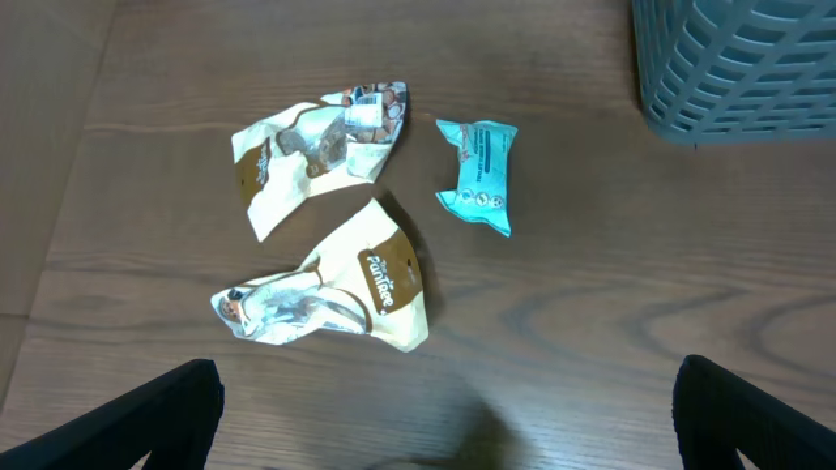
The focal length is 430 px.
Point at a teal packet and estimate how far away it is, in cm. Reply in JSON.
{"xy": [477, 201], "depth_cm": 40.5}
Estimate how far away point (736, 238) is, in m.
0.394
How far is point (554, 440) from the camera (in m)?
0.382
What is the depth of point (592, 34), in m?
0.472
